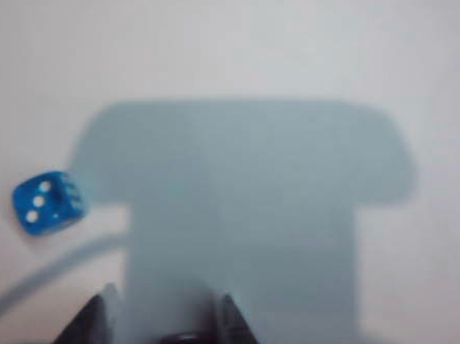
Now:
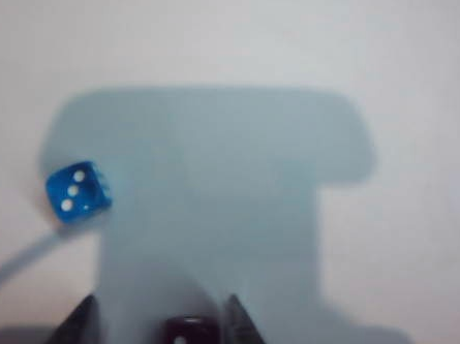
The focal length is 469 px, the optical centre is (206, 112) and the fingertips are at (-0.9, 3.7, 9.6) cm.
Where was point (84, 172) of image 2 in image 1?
[50, 182]
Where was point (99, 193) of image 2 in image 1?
[66, 204]
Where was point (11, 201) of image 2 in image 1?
out of view
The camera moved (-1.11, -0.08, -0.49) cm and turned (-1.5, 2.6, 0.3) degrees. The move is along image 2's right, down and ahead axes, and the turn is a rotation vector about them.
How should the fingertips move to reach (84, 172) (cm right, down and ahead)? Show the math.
Same point in image 1: (50, 182)
Lens distortion: small
Without the rotation = (50, 182) rotated by (1.5, -2.6, -0.3) degrees = (27, 171)
Shift in x = 27 - 84 = -57 px
Pixels from centre = 27 - 206 = -179 px
Depth = (focal length · move right - pixels from centre · move ahead) / shift = (469 · (-1.11) - (-179) · (-0.49)) / (-57) = (-520.59 - 87.71) / (-57) = -608.3 / (-57) = 10.7 cm
Right of the camera = (x - centre x) · depth / focal length = (84 - 206) · 10.7 / 469 = -2.8 cm
Down from the camera = (y - centre y) · depth / focal length = (172 - 112) · 10.7 / 469 = 1.4 cm
Offset = (right, down, depth) - fingertips = (-2.8, 1.4, 10.7) - (-0.9, 3.7, 9.6) = (-1.9, -2.3, 1.1) cm
Between the fingers? no
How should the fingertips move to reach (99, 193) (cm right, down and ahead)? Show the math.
Same point in image 1: (66, 204)
Lens distortion: small
Without the rotation = (66, 204) rotated by (1.5, -2.6, -0.3) degrees = (44, 193)
Shift in x = 44 - 99 = -55 px
Pixels from centre = 44 - 206 = -162 px
Depth = (focal length · move right - pixels from centre · move ahead) / shift = (469 · (-1.11) - (-162) · (-0.49)) / (-55) = (-520.59 - 79.38) / (-55) = -599.97 / (-55) = 10.9 cm
Right of the camera = (x - centre x) · depth / focal length = (99 - 206) · 10.9 / 469 = -2.5 cm
Down from the camera = (y - centre y) · depth / focal length = (193 - 112) · 10.9 / 469 = 1.9 cm
Offset = (right, down, depth) - fingertips = (-2.5, 1.9, 10.9) - (-0.9, 3.7, 9.6) = (-1.6, -1.8, 1.3) cm
Between the fingers? no
